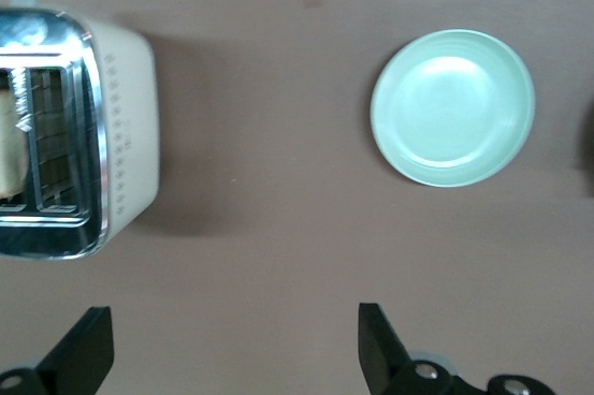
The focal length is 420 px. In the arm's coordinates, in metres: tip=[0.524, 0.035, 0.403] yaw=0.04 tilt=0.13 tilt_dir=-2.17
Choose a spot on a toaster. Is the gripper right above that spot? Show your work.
Toaster: pixel (127, 142)
Where the gripper would land: (279, 145)
Gap right in the picture ~ -0.159 m
Gap up in the picture ~ 0.026 m
Picture right, in the arm's axes = (cos(yaw), sin(yaw)) = (cos(0.04), sin(0.04)) = (0.999, 0.040)
Picture up, in the arm's axes = (-sin(yaw), cos(yaw)) = (-0.040, 0.999)
Move = gap right * picture right + gap up * picture up = -0.159 * (0.999, 0.040) + 0.026 * (-0.040, 0.999) = (-0.160, 0.020) m
Target = tip + move = (0.524, 0.035) + (-0.160, 0.020) = (0.364, 0.055) m
Length of the move = sqrt((-0.160)**2 + 0.020**2) = 0.161 m
Lined up (within 0.02 m)? 0.161 >= 0.02, so no
